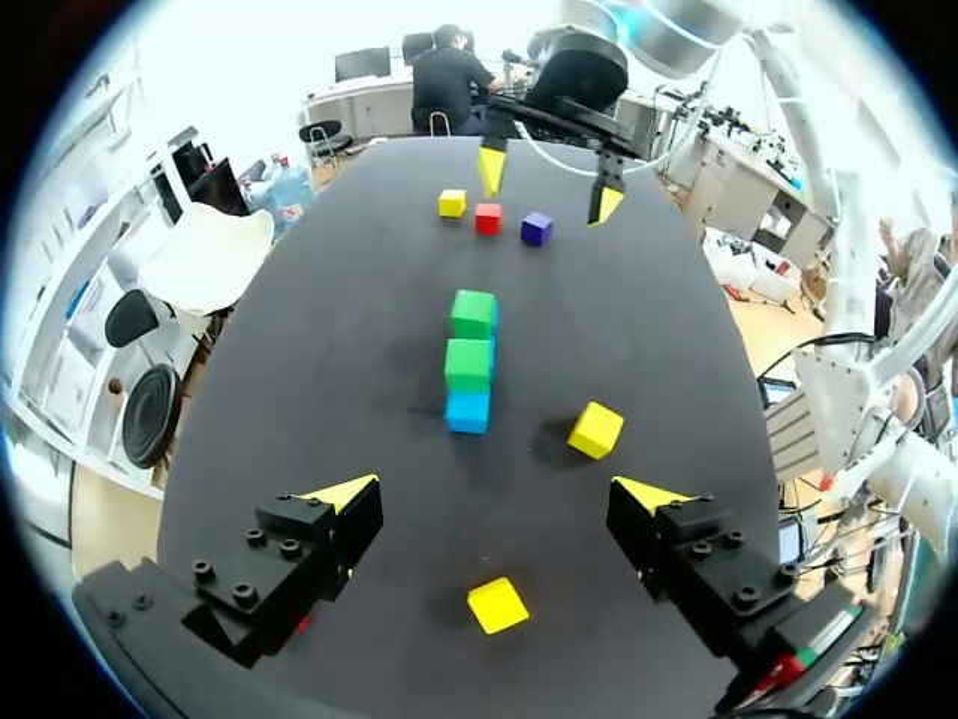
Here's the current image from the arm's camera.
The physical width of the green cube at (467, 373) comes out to 31 millimetres.
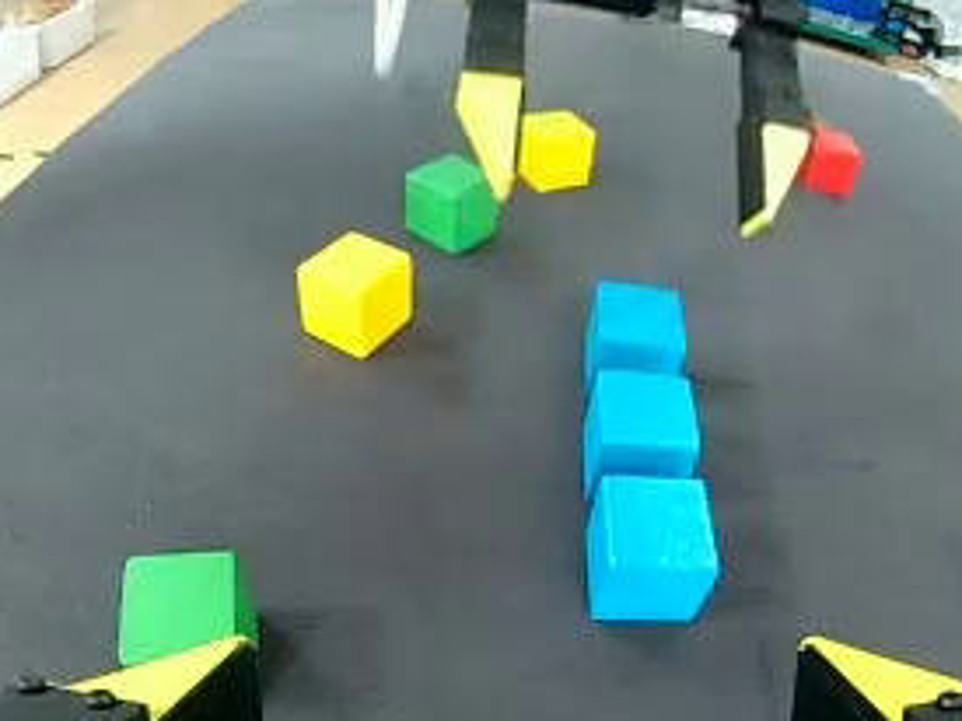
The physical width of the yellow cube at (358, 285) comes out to 41 millimetres.
